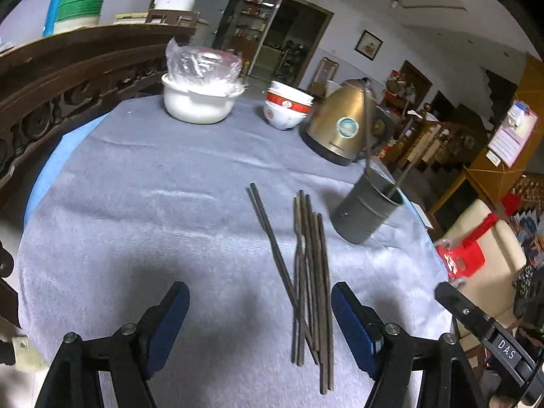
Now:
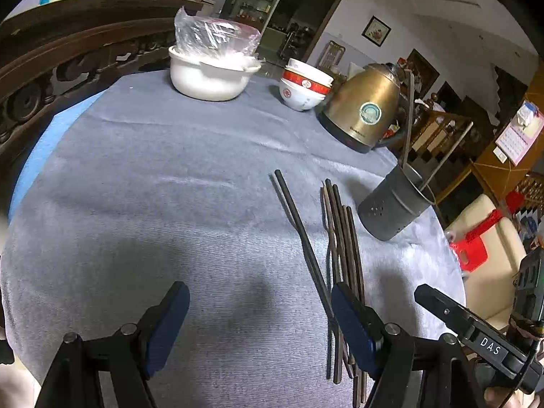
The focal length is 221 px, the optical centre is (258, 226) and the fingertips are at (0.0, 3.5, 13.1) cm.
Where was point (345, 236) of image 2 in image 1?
[313, 239]
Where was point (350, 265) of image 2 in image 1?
[317, 265]
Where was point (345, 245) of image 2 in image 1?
[313, 247]
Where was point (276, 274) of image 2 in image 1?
[246, 269]
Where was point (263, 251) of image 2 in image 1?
[236, 250]
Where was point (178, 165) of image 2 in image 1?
[167, 181]
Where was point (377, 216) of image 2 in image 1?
[346, 221]
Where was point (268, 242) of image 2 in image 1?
[240, 242]
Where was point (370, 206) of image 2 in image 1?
[340, 212]
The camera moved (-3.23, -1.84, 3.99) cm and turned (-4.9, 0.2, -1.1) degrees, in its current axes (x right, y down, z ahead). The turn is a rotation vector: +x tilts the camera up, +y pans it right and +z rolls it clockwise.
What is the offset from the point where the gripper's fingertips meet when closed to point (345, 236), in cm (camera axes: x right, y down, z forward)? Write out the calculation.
Same point in image 1: (313, 239)
Lens distortion: too large to triangulate
Depth ≈ 25.5 cm
Right of the camera ≈ 10.7 cm
Down from the camera ≈ 1.2 cm
From the fingertips = (right, down, depth) - fingertips = (10.7, 1.2, 25.5) - (0.0, 3.5, 13.1) = (10.7, -2.3, 12.4) cm
Between the fingers? no
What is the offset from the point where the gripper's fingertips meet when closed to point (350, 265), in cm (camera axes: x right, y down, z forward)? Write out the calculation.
Same point in image 1: (317, 265)
Lens distortion: too large to triangulate
Depth ≈ 23.2 cm
Right of the camera ≈ 10.5 cm
Down from the camera ≈ 4.5 cm
From the fingertips = (right, down, depth) - fingertips = (10.5, 4.5, 23.2) - (0.0, 3.5, 13.1) = (10.5, 1.0, 10.1) cm
Between the fingers? no
